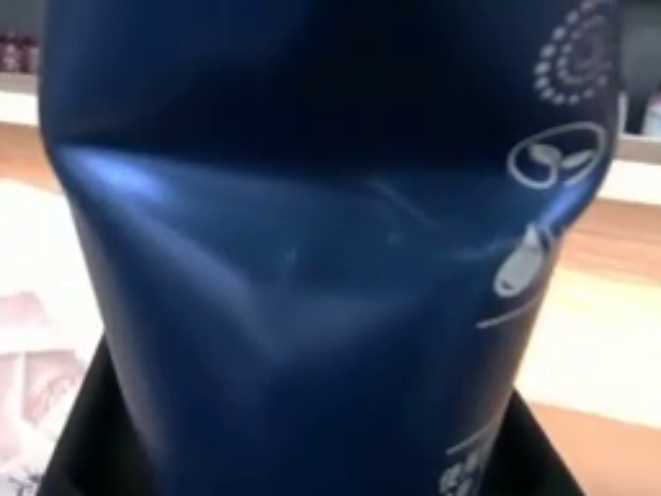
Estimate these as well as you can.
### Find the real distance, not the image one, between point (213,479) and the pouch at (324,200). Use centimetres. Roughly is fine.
About 2 centimetres

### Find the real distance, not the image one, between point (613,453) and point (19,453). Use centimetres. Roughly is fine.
About 35 centimetres

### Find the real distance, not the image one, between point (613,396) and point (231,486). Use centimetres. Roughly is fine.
About 55 centimetres

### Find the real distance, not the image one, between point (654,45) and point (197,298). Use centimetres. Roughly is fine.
About 208 centimetres

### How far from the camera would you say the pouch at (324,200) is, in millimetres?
About 53 millimetres

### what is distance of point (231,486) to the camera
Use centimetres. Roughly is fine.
About 6 centimetres

